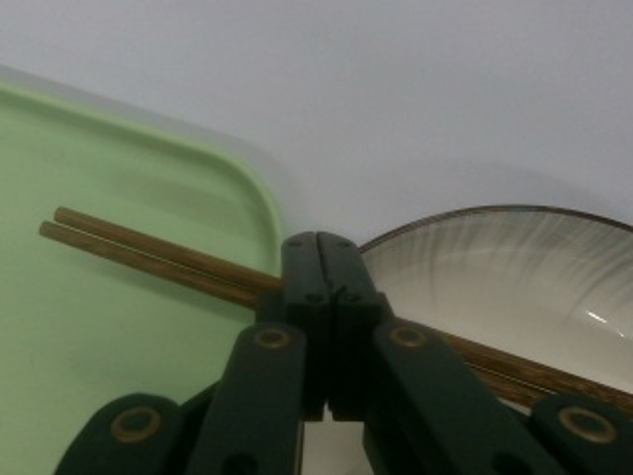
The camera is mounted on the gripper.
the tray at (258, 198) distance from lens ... 13.6 cm.
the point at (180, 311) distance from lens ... 13.6 cm.
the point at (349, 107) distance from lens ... 13.6 cm.
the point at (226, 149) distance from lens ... 13.6 cm.
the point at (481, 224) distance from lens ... 13.4 cm.
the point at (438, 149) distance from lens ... 13.6 cm.
